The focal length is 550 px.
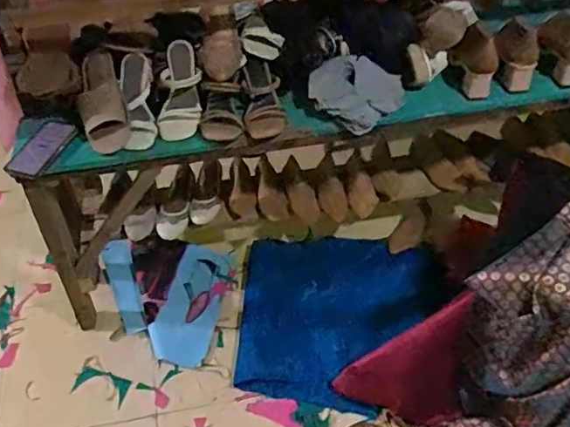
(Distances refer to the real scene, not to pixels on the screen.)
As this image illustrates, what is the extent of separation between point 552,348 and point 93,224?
110.8 centimetres

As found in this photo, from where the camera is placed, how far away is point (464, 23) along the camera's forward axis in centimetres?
119.3

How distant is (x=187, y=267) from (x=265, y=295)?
0.825 feet

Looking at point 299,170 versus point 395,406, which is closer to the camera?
point 395,406

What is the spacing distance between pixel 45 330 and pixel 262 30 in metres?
1.03

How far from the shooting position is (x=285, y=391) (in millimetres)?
1402

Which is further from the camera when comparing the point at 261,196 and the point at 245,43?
the point at 261,196

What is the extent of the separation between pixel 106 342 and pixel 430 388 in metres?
0.87

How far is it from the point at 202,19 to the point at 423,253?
3.196 ft

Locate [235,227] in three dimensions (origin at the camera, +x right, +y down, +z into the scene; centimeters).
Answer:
(-16.4, 4.5, 178.4)

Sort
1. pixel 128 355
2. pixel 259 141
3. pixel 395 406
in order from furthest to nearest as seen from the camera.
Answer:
pixel 128 355
pixel 395 406
pixel 259 141

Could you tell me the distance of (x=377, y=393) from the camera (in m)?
1.32

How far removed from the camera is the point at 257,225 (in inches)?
70.02

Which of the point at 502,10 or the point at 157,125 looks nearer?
the point at 157,125

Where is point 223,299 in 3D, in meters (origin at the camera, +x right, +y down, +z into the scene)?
(-0.183, 0.253, 1.592)

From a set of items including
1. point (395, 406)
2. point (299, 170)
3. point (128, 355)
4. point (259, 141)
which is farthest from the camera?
point (299, 170)

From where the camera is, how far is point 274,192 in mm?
1621

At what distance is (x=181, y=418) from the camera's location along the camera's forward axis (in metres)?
1.37

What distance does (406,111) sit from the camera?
1.18m

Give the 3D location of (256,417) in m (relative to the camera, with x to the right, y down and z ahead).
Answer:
(-0.073, 0.516, 1.363)

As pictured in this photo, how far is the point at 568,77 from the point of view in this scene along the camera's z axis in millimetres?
1232

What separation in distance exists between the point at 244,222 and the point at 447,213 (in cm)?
63.0

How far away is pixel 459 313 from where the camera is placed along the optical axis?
1142mm
